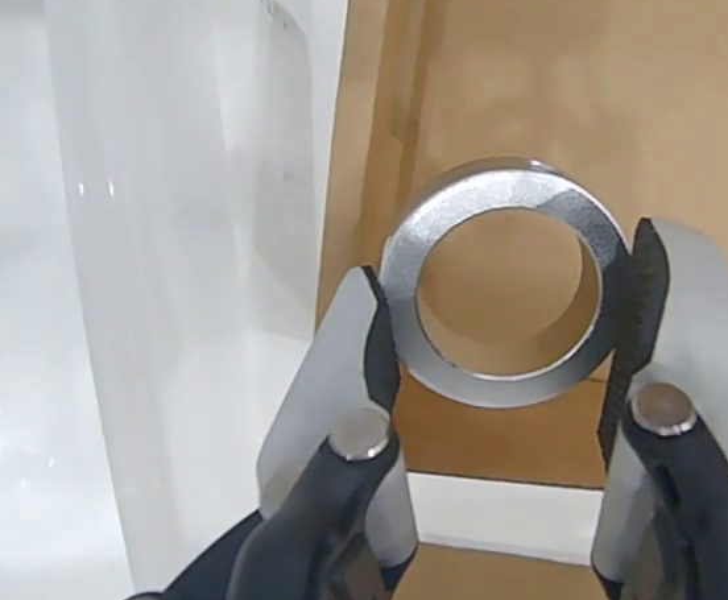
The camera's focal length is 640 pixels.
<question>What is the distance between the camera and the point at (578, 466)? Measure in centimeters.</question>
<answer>17.7 centimeters.</answer>
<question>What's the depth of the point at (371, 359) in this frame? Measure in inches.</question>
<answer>4.2 inches.</answer>
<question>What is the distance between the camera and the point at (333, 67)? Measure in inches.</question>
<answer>7.8 inches.</answer>
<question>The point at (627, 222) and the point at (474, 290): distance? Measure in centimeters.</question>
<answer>5.8 centimeters.</answer>
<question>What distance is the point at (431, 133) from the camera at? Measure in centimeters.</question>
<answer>20.0 centimeters.</answer>
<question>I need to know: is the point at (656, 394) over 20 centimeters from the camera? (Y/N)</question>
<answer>N.</answer>
